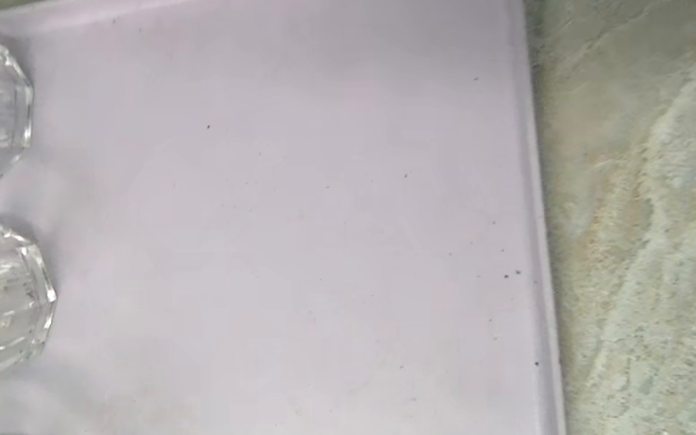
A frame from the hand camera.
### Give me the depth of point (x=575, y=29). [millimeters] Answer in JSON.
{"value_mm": 215}

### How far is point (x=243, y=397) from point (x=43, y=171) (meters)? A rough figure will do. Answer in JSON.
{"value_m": 0.14}

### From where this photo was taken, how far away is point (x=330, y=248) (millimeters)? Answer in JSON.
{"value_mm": 243}

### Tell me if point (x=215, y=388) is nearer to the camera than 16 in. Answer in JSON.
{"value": true}

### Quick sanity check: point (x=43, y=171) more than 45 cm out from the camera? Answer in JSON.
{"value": false}

